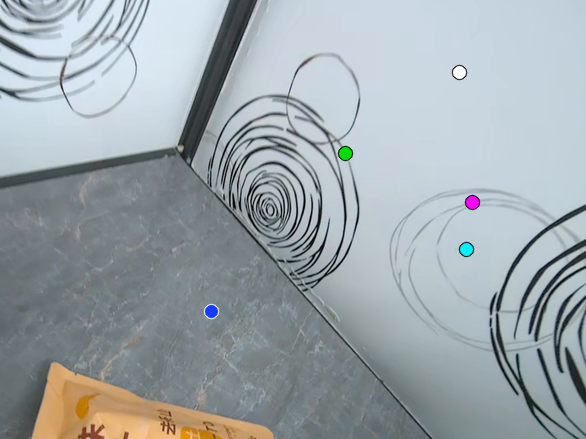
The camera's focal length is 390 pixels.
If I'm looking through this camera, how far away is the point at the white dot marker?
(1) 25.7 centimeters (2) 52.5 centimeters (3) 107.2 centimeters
(2) 52.5 centimeters
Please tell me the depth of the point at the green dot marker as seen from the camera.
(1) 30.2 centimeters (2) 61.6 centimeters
(2) 61.6 centimeters
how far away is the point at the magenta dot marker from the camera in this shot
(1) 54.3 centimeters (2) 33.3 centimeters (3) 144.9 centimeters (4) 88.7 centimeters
(1) 54.3 centimeters
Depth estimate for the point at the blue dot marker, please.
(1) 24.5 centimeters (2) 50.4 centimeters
(2) 50.4 centimeters
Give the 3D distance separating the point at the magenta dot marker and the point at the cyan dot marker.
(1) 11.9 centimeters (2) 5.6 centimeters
(2) 5.6 centimeters
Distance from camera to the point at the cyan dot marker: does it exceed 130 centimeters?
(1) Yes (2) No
(2) No
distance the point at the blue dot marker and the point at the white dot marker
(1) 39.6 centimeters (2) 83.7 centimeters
(1) 39.6 centimeters
